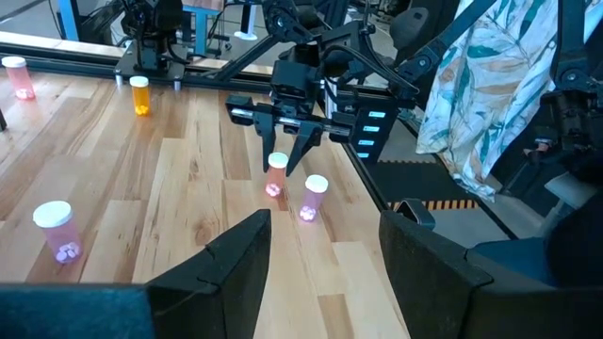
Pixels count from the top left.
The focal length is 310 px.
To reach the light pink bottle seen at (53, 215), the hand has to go left.
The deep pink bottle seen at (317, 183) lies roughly 271 mm from the fingertips.
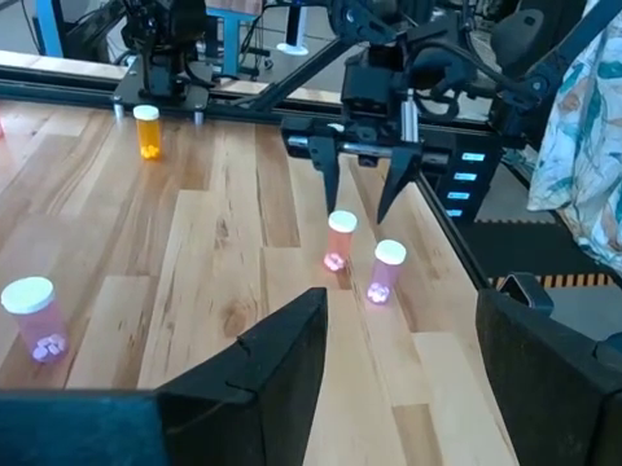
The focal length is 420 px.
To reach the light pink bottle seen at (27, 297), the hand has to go left.
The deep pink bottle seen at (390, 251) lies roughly 271 mm from the fingertips.
